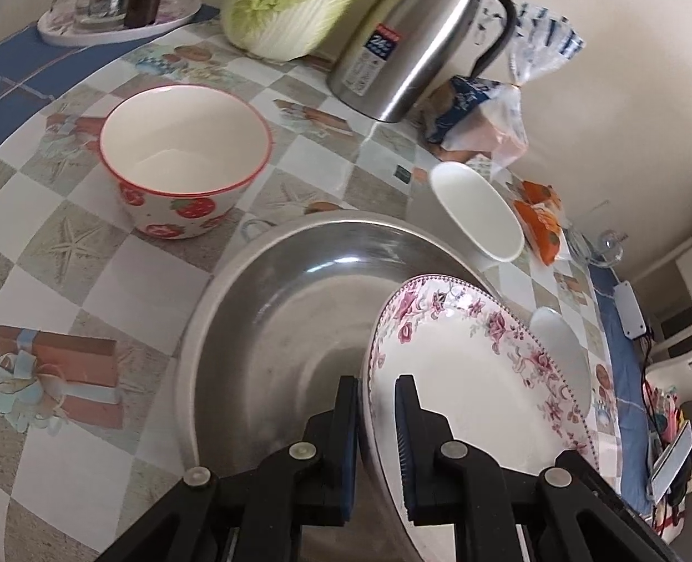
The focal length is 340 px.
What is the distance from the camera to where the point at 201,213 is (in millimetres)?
179

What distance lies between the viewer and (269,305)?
17.7 cm

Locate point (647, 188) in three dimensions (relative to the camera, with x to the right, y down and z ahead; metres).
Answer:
(0.622, -0.208, 0.482)

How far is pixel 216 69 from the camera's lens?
12.63 inches

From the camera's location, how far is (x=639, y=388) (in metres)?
0.447

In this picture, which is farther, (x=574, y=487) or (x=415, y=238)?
(x=415, y=238)

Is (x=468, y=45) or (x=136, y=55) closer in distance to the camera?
(x=136, y=55)

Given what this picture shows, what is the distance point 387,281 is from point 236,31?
14.27 inches

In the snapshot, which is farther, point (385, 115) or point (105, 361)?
point (385, 115)

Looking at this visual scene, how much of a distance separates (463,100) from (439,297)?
33.1 cm

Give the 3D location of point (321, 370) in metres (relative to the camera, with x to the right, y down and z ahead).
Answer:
(-0.014, 0.049, 0.180)

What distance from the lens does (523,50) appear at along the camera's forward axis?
0.309 metres

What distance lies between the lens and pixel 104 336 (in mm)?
158

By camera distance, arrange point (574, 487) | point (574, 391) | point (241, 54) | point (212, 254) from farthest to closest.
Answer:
1. point (241, 54)
2. point (574, 391)
3. point (212, 254)
4. point (574, 487)

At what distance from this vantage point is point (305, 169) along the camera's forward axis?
300mm

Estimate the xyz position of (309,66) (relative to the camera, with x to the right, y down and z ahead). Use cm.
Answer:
(-5.7, -30.9, 42.0)

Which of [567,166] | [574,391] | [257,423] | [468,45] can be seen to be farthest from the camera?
[567,166]

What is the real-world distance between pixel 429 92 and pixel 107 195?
46.5 centimetres

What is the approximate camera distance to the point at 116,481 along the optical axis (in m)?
0.123

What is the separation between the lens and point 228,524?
61 mm

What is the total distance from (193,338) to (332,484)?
85 mm

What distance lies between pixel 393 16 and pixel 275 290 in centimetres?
35.5

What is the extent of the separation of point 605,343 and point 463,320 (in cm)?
44.3
